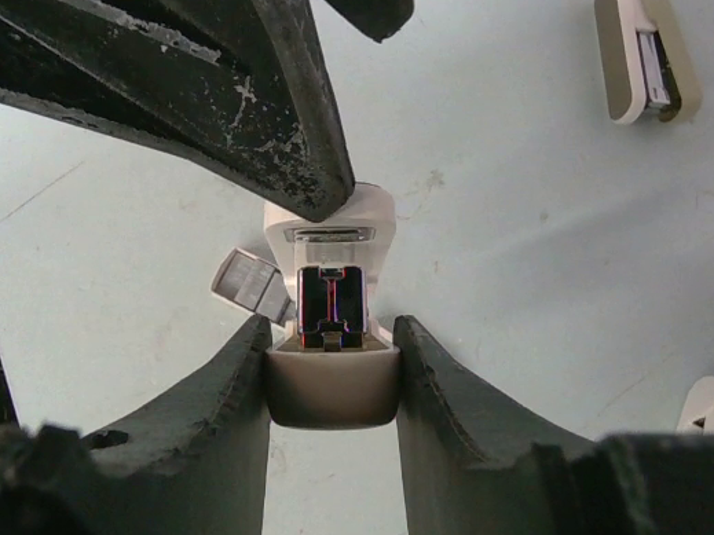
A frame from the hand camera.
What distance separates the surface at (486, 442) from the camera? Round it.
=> Close to 7 centimetres.
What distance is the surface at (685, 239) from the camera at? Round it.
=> Its depth is about 38 centimetres.
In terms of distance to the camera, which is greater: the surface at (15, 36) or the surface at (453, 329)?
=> The surface at (453, 329) is more distant.
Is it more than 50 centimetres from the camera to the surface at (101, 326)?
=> no
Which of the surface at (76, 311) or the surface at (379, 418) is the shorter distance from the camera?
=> The surface at (379, 418) is nearer the lens.
